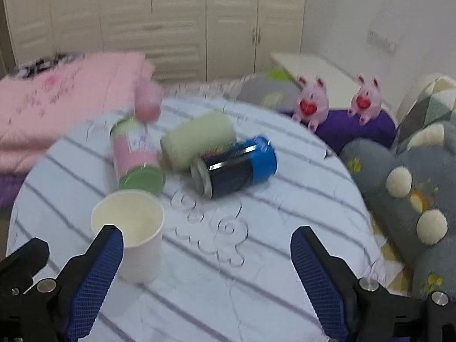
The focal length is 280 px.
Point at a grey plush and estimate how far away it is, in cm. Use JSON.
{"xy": [435, 172], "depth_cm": 56.3}
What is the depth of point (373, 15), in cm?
112.8
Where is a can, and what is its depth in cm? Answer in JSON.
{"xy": [249, 162], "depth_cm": 37.0}
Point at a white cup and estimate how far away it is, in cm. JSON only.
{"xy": [134, 212], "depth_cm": 27.1}
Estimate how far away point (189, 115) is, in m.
0.57
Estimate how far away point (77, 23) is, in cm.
173.4
